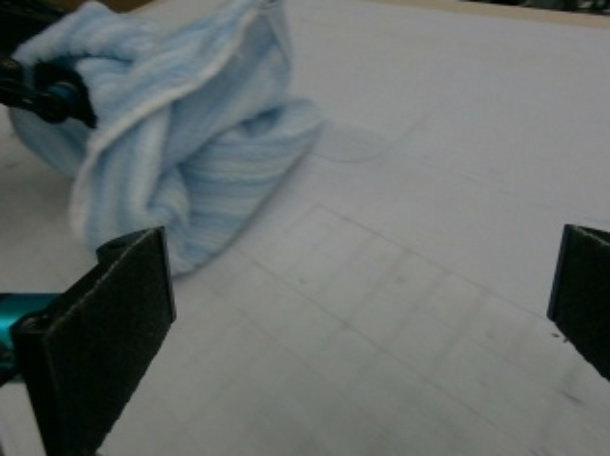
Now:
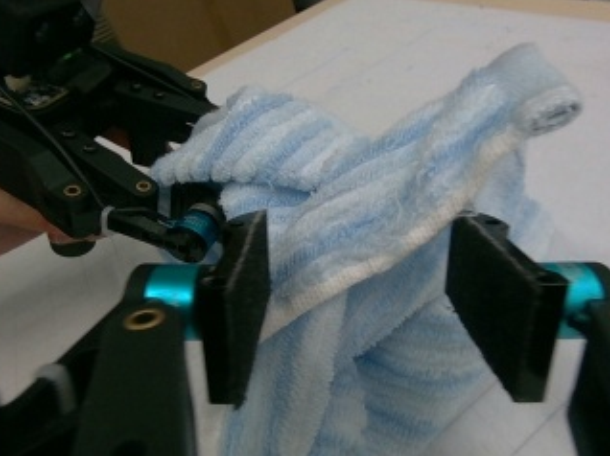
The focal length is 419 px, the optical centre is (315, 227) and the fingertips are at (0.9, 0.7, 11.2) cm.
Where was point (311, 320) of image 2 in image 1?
[148, 124]
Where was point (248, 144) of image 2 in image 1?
[100, 27]
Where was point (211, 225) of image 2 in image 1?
[72, 94]
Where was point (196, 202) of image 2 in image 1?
[57, 81]
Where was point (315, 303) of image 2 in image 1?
[150, 112]
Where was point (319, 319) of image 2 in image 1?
[153, 123]
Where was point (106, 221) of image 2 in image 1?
out of view
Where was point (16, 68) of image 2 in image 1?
out of view
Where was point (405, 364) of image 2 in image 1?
[213, 175]
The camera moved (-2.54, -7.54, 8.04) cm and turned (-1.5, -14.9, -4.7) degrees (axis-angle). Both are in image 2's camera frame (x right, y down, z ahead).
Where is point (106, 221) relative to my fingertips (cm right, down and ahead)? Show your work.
In image 1: out of view, so can't triangulate
Estimated depth ≈ 15.2 cm
Right of the camera = (x - centre x) × depth / focal length = (106 - 315) × 15.2 / 419 = -7.6 cm
Down from the camera = (y - centre y) × depth / focal length = (221 - 227) × 15.2 / 419 = -0.2 cm
From the fingertips = (right, down, depth) - fingertips = (-7.6, -0.2, 15.2) - (0.9, 0.7, 11.2) = (-8.5, -0.9, 4.0) cm
Is that point where the fingertips would close? no
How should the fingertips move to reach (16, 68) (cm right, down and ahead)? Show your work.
In image 1: out of view, so can't triangulate
Estimated depth ≈ 15.7 cm
Right of the camera ≈ -11.4 cm
Down from the camera ≈ -6.1 cm
From the fingertips = (right, down, depth) - fingertips = (-11.4, -6.1, 15.7) - (0.9, 0.7, 11.2) = (-12.3, -6.8, 4.5) cm
Is that point where the fingertips would close? no
